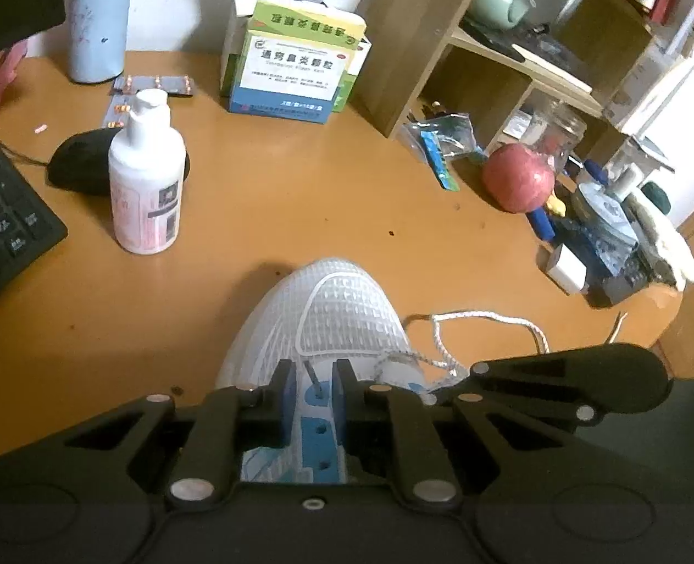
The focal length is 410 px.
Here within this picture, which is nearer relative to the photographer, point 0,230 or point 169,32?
point 0,230

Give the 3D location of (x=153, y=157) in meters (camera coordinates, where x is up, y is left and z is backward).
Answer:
(0.066, 0.102, -0.193)

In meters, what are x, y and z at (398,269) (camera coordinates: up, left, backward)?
(0.010, -0.041, -0.326)

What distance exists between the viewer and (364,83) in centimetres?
45.6

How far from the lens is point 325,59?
33.7 cm

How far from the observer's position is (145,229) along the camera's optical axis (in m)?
0.227

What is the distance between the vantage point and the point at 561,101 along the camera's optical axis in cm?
45.6

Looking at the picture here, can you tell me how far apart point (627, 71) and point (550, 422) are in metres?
0.601

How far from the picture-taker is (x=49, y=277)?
21.0cm

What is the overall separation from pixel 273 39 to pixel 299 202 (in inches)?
5.85

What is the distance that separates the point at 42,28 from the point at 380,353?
0.296 m

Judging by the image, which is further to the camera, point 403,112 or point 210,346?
point 403,112

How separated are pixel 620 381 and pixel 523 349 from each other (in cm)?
20.2

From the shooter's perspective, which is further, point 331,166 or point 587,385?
point 331,166

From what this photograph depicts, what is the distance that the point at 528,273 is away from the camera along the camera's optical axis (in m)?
0.393

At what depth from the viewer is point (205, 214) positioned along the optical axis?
11.25 inches

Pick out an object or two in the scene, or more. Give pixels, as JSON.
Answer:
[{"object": "lace", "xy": [481, 315]}]

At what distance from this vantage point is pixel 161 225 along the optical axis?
23.2 cm
